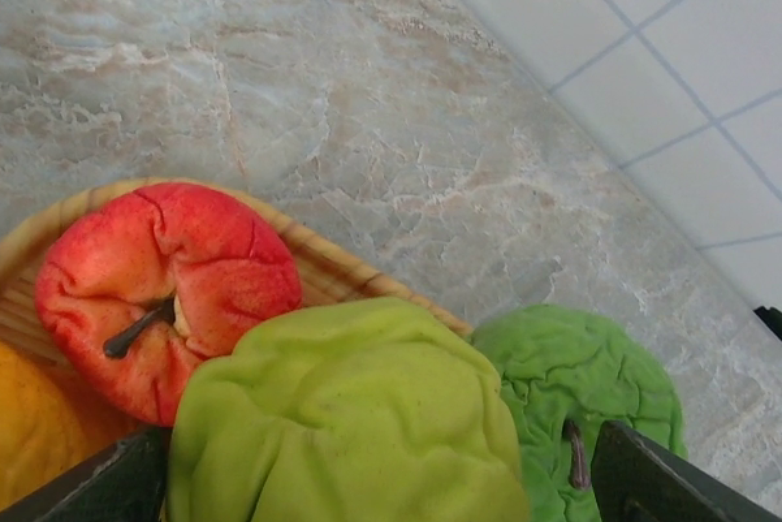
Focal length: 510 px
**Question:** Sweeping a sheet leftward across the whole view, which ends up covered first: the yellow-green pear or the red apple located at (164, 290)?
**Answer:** the yellow-green pear

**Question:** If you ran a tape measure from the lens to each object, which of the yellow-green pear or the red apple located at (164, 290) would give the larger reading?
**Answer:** the red apple

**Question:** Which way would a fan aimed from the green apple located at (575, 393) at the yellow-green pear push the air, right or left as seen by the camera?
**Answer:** left

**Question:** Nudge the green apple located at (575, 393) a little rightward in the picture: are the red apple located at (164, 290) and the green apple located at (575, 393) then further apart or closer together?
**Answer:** further apart

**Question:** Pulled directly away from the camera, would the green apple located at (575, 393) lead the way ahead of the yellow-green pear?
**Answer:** yes

